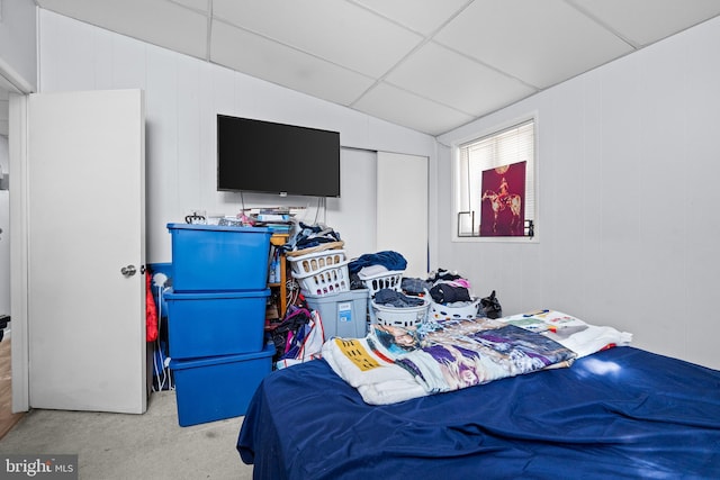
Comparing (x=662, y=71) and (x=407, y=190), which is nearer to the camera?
(x=662, y=71)

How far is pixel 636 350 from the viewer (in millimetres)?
1349

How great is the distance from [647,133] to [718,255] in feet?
2.41

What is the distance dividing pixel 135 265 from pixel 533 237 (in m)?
2.77

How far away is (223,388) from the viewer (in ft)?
6.12

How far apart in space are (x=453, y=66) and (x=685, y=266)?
181 cm

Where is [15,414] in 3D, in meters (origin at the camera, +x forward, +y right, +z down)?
(1.90, -2.05, 1.04)

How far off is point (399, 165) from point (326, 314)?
1760 millimetres

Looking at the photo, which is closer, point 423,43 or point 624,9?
point 624,9

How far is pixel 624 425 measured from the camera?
843mm

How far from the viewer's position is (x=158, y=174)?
243 cm

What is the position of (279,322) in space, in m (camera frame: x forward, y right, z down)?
(2.33, -0.59, 0.60)

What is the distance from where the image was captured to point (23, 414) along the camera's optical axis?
1905 millimetres

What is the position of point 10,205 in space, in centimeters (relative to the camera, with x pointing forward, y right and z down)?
(193, -211, -21)

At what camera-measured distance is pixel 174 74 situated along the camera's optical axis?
2469 mm

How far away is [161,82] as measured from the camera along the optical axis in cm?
243

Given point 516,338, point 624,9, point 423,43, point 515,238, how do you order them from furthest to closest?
point 515,238 > point 423,43 > point 624,9 > point 516,338

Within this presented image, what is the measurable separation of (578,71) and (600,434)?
7.29 feet

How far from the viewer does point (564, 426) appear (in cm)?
85

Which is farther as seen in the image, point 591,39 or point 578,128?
point 578,128

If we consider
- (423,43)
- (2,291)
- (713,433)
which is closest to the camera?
(713,433)

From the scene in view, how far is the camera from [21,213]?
6.37 ft

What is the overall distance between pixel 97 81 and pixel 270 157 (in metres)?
1.28
